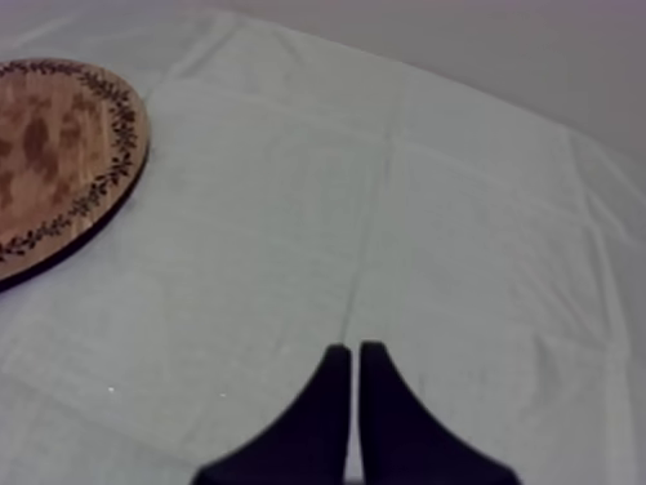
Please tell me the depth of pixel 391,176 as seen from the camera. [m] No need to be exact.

About 0.44 metres.

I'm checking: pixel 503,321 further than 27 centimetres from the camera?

Yes.

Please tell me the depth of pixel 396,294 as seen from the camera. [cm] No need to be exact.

About 34 centimetres.

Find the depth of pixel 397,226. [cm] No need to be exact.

About 39 centimetres.

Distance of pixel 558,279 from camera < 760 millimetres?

Yes.

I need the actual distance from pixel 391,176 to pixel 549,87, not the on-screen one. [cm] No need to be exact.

About 29 centimetres.

